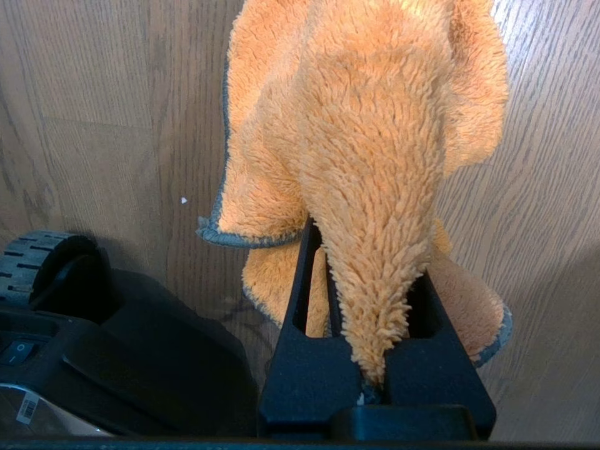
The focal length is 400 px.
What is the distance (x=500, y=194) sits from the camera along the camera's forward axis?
1.263 feet

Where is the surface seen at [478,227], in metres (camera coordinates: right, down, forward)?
(0.186, 0.002, 0.404)

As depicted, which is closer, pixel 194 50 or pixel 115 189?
pixel 194 50

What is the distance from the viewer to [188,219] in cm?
46.1

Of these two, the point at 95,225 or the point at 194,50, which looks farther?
the point at 95,225

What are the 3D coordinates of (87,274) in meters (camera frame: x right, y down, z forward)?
(-0.250, 0.058, 0.483)

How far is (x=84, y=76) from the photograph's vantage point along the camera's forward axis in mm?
410

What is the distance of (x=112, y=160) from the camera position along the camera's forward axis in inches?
17.48

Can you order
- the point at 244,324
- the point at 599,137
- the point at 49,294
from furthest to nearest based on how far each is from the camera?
the point at 244,324 > the point at 49,294 > the point at 599,137

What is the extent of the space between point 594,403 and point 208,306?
50.7 centimetres

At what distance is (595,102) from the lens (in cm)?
33.4

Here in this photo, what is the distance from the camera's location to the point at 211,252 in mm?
480

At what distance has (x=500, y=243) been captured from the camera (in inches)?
16.03

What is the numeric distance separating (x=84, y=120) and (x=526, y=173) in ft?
1.488

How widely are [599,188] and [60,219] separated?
0.593 m

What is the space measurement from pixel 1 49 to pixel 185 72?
0.655ft

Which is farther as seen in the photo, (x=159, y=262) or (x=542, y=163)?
(x=159, y=262)

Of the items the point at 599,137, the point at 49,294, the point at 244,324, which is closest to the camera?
the point at 599,137

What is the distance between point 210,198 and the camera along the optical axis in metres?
0.443

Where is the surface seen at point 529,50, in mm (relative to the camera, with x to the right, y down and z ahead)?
(197, -150, 328)

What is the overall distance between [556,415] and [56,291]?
627 mm

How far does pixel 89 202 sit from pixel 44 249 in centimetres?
7.1

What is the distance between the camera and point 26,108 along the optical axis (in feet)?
1.444
